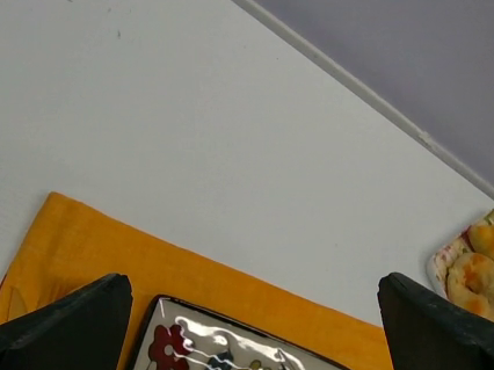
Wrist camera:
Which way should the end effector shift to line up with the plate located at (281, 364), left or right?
It's right for the plate located at (281, 364).
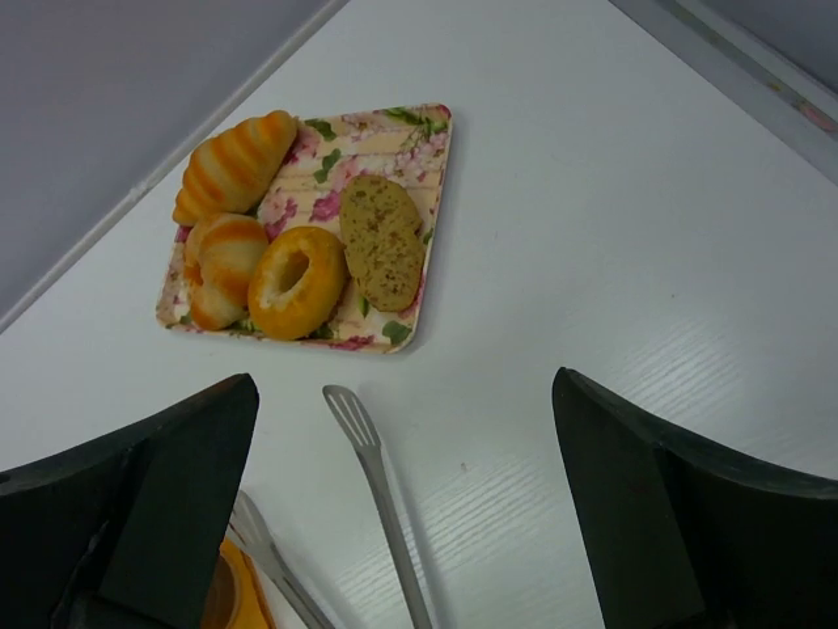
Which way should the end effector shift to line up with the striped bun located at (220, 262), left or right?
It's left for the striped bun located at (220, 262).
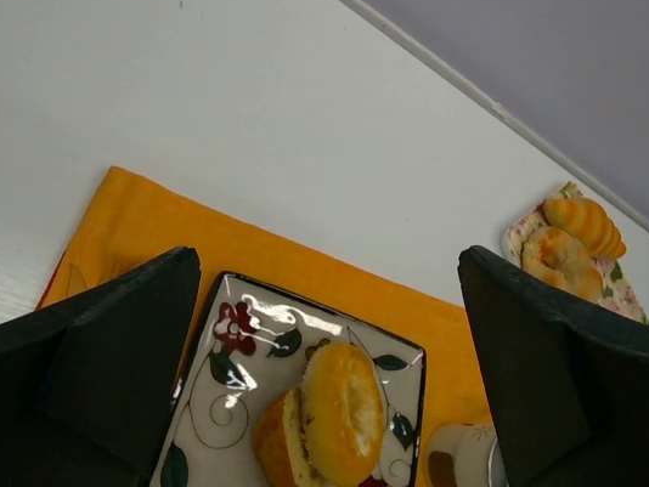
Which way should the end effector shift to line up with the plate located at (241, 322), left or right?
It's left for the plate located at (241, 322).
